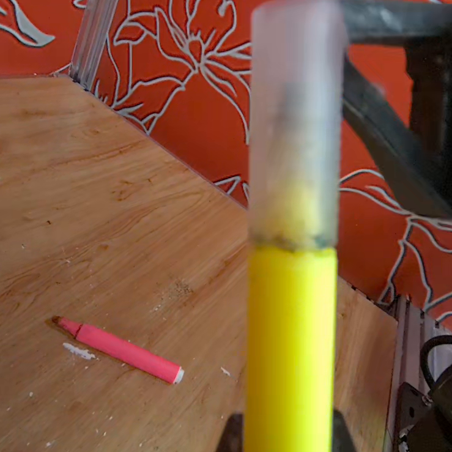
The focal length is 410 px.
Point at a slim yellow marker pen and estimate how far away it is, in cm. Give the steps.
Pixel: (296, 355)
Edges: (249, 286), (336, 288)
Size in pixels = √((336 - 249)² + (288 - 286)²) = 87 px
Physical size ≈ 1.3 cm
Distance = focal length × physical size / size in pixels = 410 × 1.3 / 87 = 6.1 cm
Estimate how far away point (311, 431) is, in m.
0.064
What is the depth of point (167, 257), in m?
0.509
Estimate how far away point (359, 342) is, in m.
0.562
